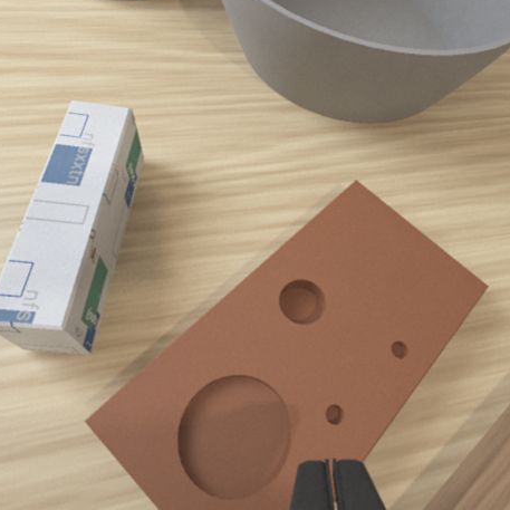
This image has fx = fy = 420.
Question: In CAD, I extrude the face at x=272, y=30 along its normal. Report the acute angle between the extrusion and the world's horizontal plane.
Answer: about 17°

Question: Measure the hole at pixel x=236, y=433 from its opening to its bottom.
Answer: about 0.003 m

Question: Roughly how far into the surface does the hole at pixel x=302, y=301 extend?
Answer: about 0.007 m

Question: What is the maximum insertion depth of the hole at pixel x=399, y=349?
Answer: about 0.003 m

